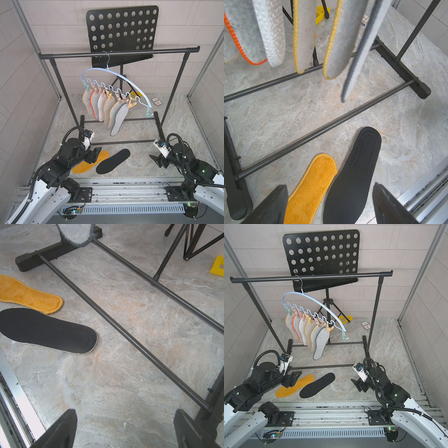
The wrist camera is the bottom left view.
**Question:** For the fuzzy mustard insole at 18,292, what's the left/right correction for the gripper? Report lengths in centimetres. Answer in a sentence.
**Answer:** Seen from the wrist camera, the fuzzy mustard insole at 18,292 is offset from the fingertips by 27.8 cm left.

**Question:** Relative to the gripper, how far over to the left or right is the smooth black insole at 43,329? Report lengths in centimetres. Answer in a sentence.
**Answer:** In the left-right direction, the smooth black insole at 43,329 is displaced from the claw by 18.3 cm left.

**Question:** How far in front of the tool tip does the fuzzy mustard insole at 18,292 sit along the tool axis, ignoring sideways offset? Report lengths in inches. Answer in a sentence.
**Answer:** Along the tool axis, the fuzzy mustard insole at 18,292 sits beyond the tool tip by 11.0 in.

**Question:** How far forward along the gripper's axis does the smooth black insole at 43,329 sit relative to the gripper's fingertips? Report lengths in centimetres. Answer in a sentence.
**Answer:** The approach depth from the fingertips to the smooth black insole at 43,329 is about 19.9 cm.

